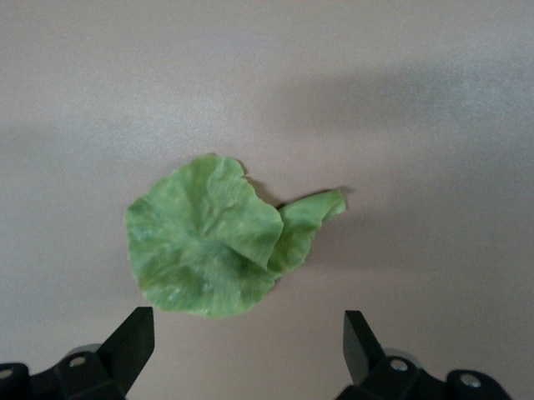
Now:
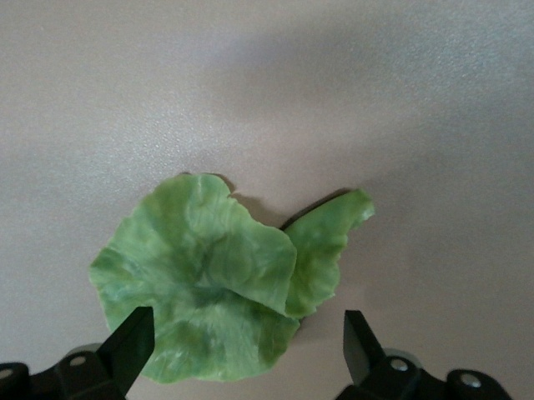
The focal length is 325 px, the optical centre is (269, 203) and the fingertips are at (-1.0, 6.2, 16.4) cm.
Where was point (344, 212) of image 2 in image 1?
[322, 205]
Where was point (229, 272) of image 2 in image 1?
[231, 232]
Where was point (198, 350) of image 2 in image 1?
[193, 289]
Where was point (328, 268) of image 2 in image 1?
[303, 242]
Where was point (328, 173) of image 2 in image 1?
[317, 175]
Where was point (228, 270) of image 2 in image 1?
[230, 231]
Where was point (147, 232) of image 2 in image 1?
[178, 191]
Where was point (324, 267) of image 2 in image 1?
[300, 241]
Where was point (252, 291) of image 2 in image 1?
[245, 249]
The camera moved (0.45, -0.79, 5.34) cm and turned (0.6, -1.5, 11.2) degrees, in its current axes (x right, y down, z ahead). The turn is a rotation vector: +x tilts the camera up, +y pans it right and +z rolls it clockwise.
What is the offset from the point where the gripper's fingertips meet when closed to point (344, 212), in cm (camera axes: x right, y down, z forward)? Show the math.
Match in image 1: (322, 205)
Lens distortion: small
Corrected for the turn = (322, 205) rotated by (-0.6, 1.5, -11.2) degrees = (330, 197)
Parallax in y = 197 − 212 = -15 px
Pixels from centre = 197 − 203 = -6 px
Depth = (focal length × move down − pixels from centre × move ahead) ÷ parallax = (325 × (-0.79) − (-6) × 5.34) ÷ (-15) = (-256.75 − (-32.04)) ÷ (-15) = -224.71 ÷ (-15) = 15.0 cm
Right of the camera = (x − centre x) × depth ÷ focal length = (344 − 269) × 15.0 ÷ 325 = 3.5 cm
Down from the camera = (y − centre y) × depth ÷ focal length = (212 − 203) × 15.0 ÷ 325 = 0.4 cm
From the fingertips = (right, down, depth) − fingertips = (3.5, 0.4, 15.0) − (-1.0, 6.2, 16.4) = (4.5, -5.8, -1.4) cm
Between the fingers? no
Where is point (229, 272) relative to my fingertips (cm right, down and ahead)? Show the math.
Match in image 1: (231, 232)
Lens distortion: small
Corrected for the turn = (231, 232) rotated by (-0.6, 1.5, -11.2) degrees = (246, 241)
Parallax in y = 241 − 272 = -31 px
Pixels from centre = 241 − 203 = 38 px
Depth = (focal length × move down − pixels from centre × move ahead) ÷ parallax = (325 × (-0.79) − 38 × 5.34) ÷ (-31) = (-256.75 − 202.92) ÷ (-31) = -459.67 ÷ (-31) = 14.8 cm
Right of the camera = (x − centre x) × depth ÷ focal length = (229 − 269) × 14.8 ÷ 325 = -1.8 cm
Down from the camera = (y − centre y) × depth ÷ focal length = (272 − 203) × 14.8 ÷ 325 = 3.1 cm
From the fingertips = (right, down, depth) − fingertips = (-1.8, 3.1, 14.8) − (-1.0, 6.2, 16.4) = (-0.8, -3.1, -1.6) cm
Between the fingers? no
